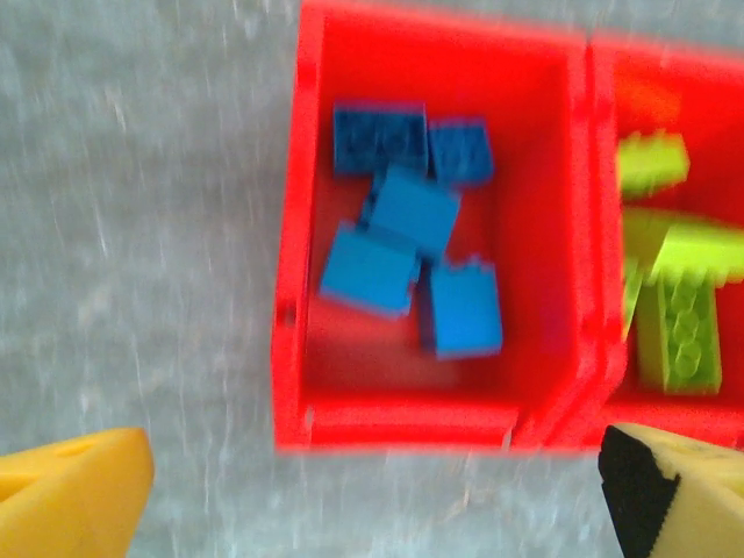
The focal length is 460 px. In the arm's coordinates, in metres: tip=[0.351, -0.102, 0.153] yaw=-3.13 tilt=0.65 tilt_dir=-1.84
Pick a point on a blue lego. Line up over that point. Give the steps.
Blue lego: pixel (373, 140)
Spot straight below the gripper: (327, 404)
Offset right in the picture ≈ 0.025 m
Offset up in the picture ≈ 0.128 m
Picture right, in the arm's axes = (cos(yaw), sin(yaw)) = (cos(-3.13), sin(-3.13)) = (-1.000, -0.012)
Picture up, in the arm's axes = (-sin(yaw), cos(yaw)) = (0.012, -1.000)
Move = offset right · picture right + offset up · picture up = 0.025 · (-1.000, -0.012) + 0.128 · (0.012, -1.000) = (-0.023, -0.128) m
Target = tip + move = (0.351, -0.102) + (-0.023, -0.128) = (0.328, -0.230) m
Distance to move = √((-0.023)² + (-0.128)²) = 0.130 m
Lined up to begin with (within 0.02 m)? 0.130 ≥ 0.02, so no
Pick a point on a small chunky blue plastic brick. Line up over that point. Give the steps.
Small chunky blue plastic brick: pixel (370, 273)
Spot straight below the gripper: (327, 404)
Offset right in the picture ≈ 0.021 m
Offset up in the picture ≈ 0.056 m
Picture right, in the arm's axes = (cos(yaw), sin(yaw)) = (cos(-3.13), sin(-3.13)) = (-1.000, -0.012)
Picture up, in the arm's axes = (-sin(yaw), cos(yaw)) = (0.012, -1.000)
Move = offset right · picture right + offset up · picture up = 0.021 · (-1.000, -0.012) + 0.056 · (0.012, -1.000) = (-0.020, -0.056) m
Target = tip + move = (0.351, -0.102) + (-0.020, -0.056) = (0.331, -0.158) m
Distance to move = √((-0.020)² + (-0.056)²) = 0.059 m
Lined up to begin with (within 0.02 m)? 0.059 ≥ 0.02, so no
